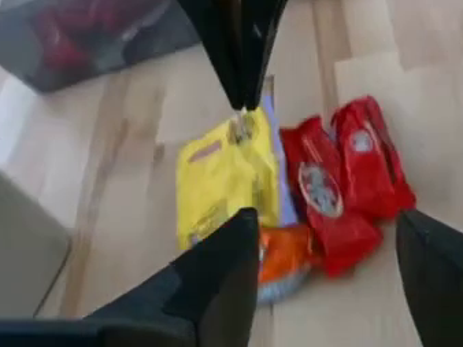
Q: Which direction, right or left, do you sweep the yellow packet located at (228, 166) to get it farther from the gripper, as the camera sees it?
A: Left.
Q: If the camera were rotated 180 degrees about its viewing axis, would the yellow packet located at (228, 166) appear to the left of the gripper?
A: No.
